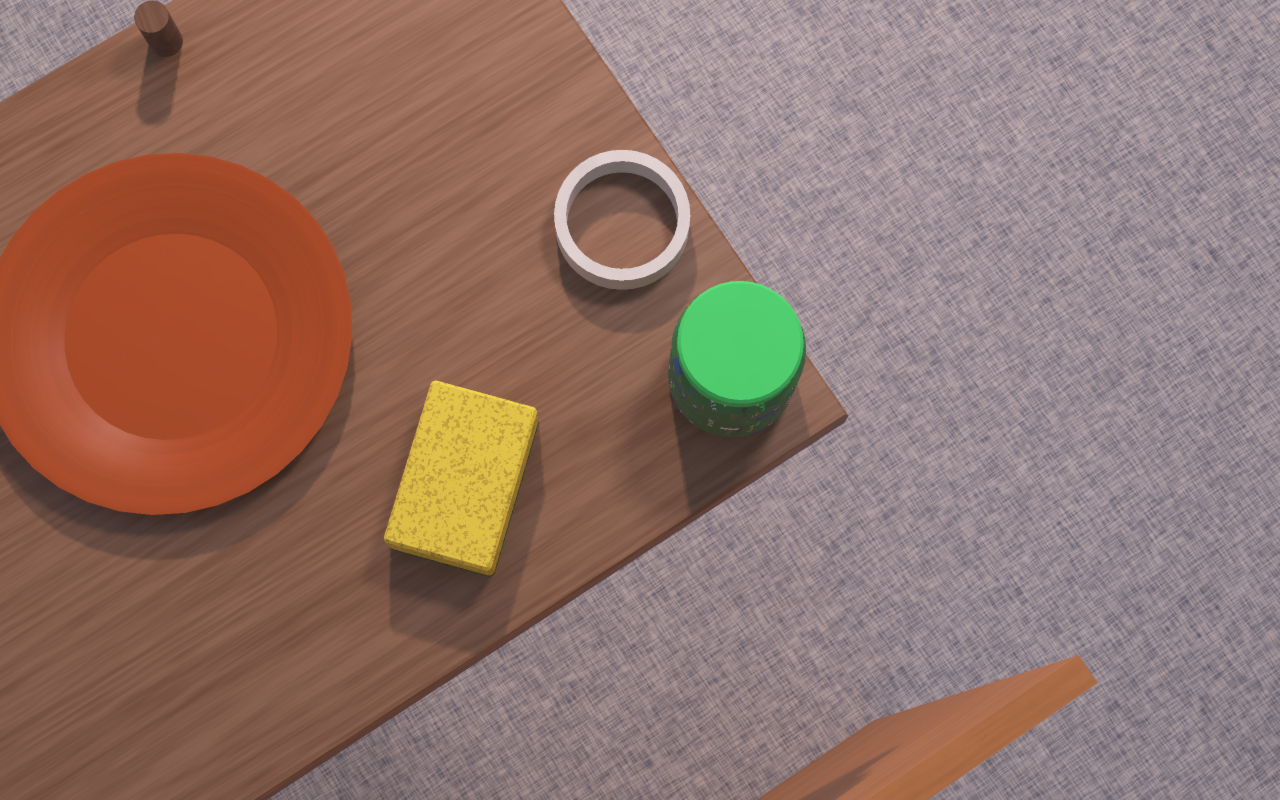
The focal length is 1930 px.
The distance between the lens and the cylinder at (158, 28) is 1.3 m.
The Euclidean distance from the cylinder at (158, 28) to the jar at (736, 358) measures 0.5 m.
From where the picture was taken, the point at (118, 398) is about 1.3 m away.
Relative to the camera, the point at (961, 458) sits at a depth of 2.2 m.
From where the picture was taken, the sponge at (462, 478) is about 1.3 m away.
